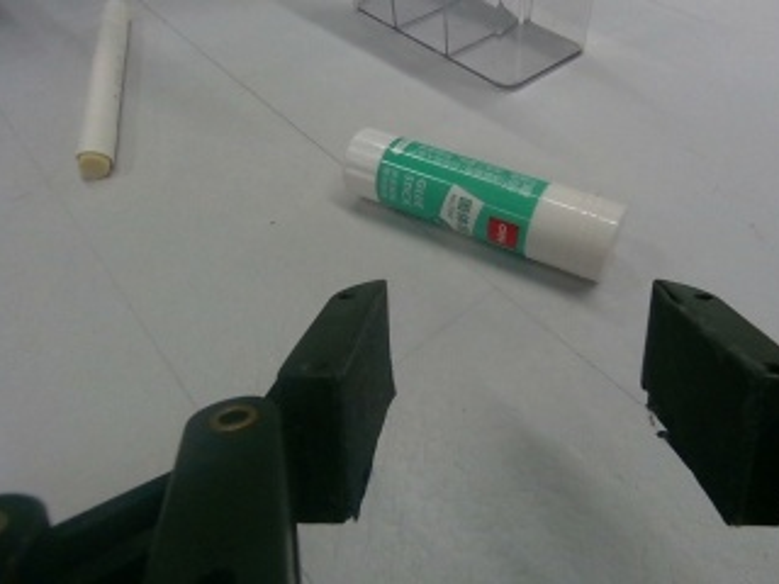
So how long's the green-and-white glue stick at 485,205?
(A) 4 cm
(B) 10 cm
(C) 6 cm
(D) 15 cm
(B) 10 cm
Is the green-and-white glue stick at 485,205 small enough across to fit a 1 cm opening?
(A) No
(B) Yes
(A) No
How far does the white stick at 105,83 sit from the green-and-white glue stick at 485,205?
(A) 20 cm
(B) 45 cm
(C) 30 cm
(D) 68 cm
(A) 20 cm
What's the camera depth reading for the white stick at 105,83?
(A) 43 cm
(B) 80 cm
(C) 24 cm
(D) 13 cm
(C) 24 cm
